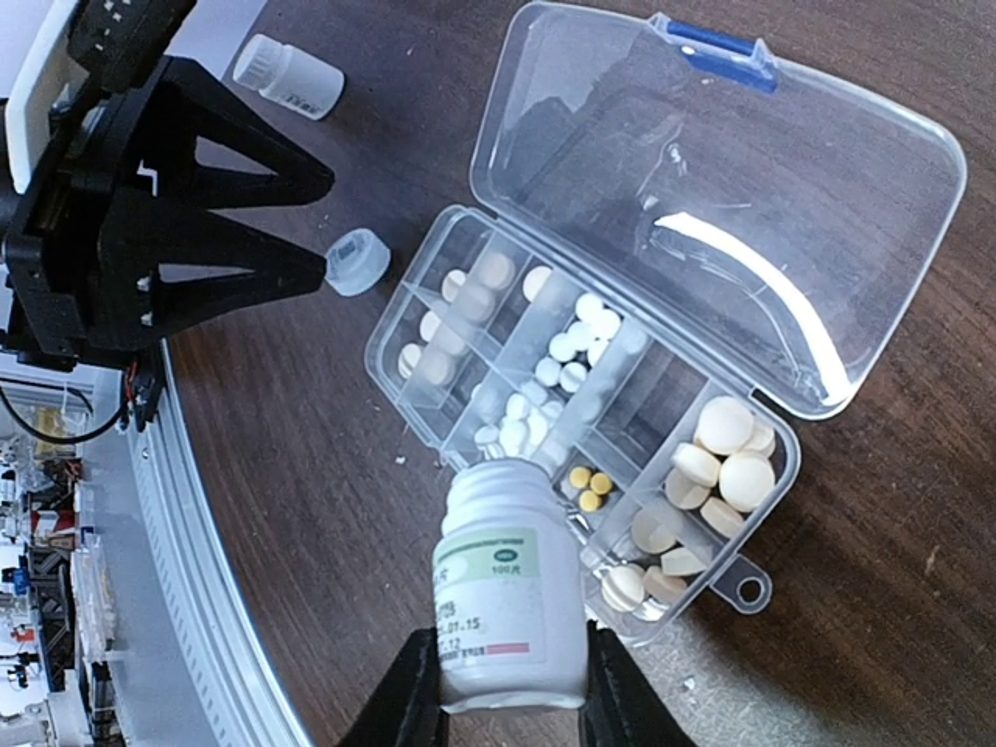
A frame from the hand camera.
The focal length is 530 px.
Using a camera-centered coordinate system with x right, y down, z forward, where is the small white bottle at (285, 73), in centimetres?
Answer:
(-11.7, -15.7, 23.4)
